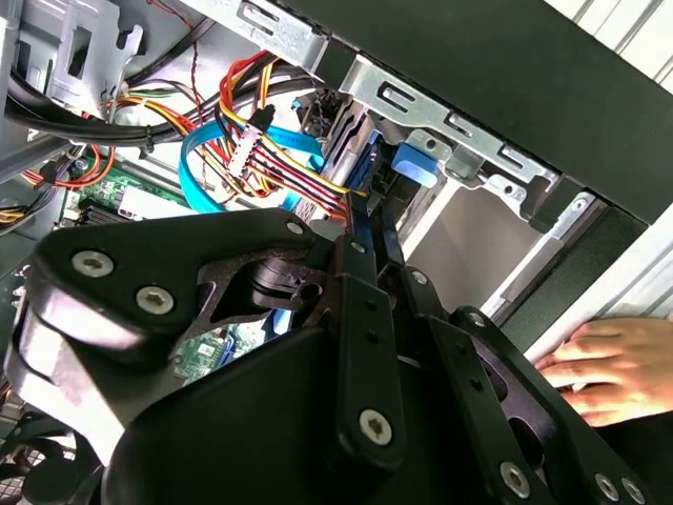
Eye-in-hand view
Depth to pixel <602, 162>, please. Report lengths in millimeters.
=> 140 millimeters
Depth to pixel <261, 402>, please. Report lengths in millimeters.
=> 68 millimeters
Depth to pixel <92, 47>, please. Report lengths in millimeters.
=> 222 millimeters
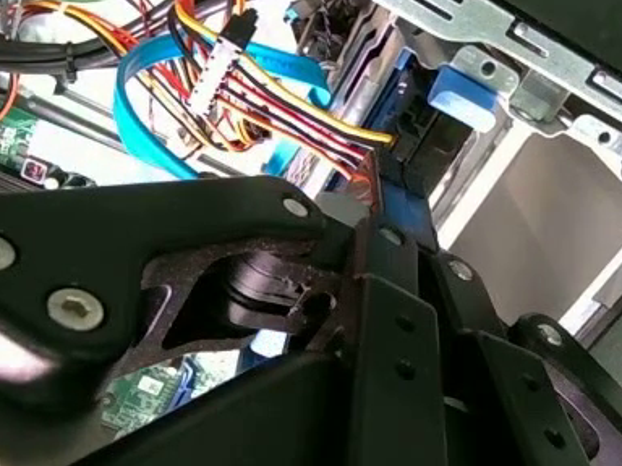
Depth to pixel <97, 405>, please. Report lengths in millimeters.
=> 76 millimeters
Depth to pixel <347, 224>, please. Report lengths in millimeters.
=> 128 millimeters
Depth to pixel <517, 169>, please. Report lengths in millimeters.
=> 303 millimeters
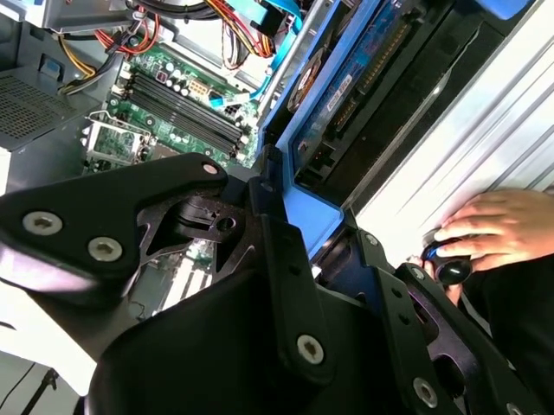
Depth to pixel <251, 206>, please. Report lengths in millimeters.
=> 106 millimeters
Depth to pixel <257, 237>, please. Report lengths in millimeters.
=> 93 millimeters
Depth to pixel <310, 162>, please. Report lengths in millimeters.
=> 140 millimeters
